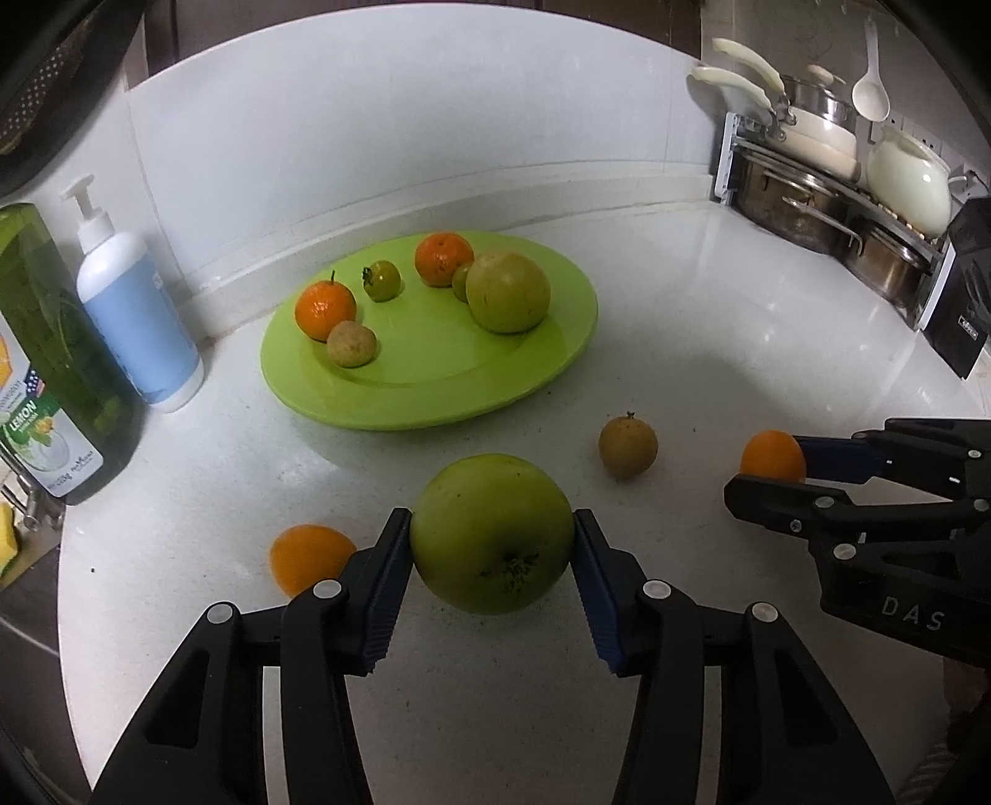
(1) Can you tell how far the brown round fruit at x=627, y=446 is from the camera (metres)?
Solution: 0.150 metres
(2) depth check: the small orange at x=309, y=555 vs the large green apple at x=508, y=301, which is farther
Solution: The large green apple
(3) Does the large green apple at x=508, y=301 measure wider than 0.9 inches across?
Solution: Yes
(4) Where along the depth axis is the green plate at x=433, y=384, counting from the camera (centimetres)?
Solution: 19.3 centimetres
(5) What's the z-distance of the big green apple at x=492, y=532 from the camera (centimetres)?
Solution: 9.3 centimetres
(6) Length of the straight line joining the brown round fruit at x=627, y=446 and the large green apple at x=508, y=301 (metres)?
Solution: 0.102 metres
